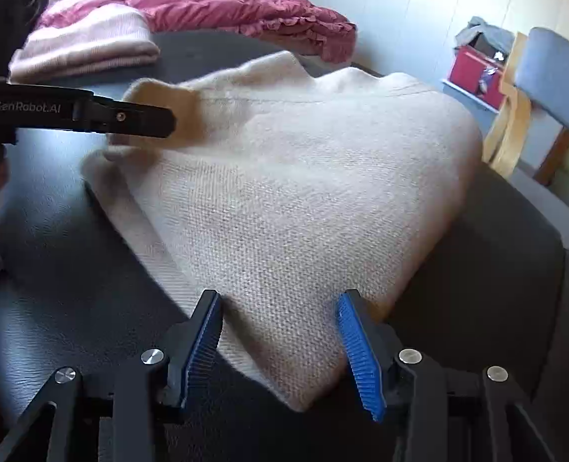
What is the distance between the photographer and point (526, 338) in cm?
17.1

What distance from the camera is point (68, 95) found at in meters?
0.129

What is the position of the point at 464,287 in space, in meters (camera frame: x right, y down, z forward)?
(0.134, 0.043, 0.197)

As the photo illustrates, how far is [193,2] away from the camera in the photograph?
93.9 centimetres

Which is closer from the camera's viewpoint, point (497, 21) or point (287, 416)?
point (287, 416)

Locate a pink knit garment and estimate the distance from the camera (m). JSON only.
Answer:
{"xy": [83, 41], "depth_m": 0.343}

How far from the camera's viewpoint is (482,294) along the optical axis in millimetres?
195

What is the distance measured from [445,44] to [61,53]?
241.0 centimetres

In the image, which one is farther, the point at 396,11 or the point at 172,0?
the point at 396,11

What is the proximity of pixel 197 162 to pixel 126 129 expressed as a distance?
5.0 centimetres

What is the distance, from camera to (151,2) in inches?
35.85

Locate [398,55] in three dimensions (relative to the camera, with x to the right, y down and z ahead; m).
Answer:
(0.933, -1.411, 2.073)

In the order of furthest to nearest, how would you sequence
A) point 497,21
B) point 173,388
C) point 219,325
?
point 497,21 > point 219,325 > point 173,388

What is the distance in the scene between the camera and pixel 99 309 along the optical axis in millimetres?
135

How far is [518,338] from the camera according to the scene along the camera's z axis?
171mm

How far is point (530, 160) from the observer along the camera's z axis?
172.3cm

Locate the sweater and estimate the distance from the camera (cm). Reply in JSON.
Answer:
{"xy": [293, 205], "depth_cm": 14.4}

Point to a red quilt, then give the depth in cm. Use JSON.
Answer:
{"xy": [232, 6], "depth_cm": 99.7}

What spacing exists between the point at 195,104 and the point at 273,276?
15.6 centimetres

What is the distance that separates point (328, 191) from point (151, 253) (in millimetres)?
100
